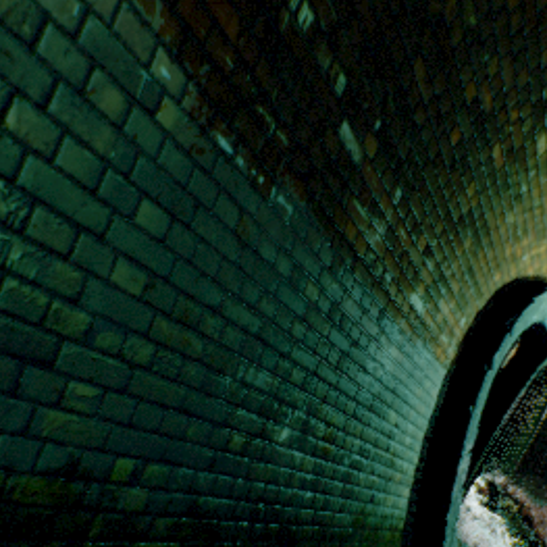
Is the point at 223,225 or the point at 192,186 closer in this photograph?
the point at 192,186

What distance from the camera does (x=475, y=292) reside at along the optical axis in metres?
5.40

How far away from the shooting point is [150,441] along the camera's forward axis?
7.26ft

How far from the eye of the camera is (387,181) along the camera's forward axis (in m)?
3.42

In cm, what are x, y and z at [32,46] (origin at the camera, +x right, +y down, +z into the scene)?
(-52, -48, 162)

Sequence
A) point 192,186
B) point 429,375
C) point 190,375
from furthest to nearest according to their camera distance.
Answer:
1. point 429,375
2. point 190,375
3. point 192,186

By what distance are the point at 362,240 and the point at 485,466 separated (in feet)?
14.1

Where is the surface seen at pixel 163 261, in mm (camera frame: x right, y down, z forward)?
(-328, -22, 2117)

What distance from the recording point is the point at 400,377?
4.37 m

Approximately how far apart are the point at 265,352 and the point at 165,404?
62 centimetres

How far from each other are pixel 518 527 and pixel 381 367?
8.94 meters

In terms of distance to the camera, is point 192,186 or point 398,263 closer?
point 192,186

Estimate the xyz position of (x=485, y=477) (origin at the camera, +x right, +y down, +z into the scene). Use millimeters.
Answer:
(2320, 2231, 6815)

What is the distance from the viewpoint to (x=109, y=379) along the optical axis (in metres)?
2.00

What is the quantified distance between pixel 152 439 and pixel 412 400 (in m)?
2.92

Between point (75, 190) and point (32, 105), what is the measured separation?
0.75 ft

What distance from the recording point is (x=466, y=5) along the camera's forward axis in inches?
130

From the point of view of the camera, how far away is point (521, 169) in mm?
4773

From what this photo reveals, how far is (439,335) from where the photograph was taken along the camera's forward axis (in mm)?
4936

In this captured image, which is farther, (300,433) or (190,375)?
(300,433)

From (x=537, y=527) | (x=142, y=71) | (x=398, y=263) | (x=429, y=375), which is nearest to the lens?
(x=142, y=71)

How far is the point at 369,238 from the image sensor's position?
3.40 m

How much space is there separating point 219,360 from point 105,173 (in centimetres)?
88
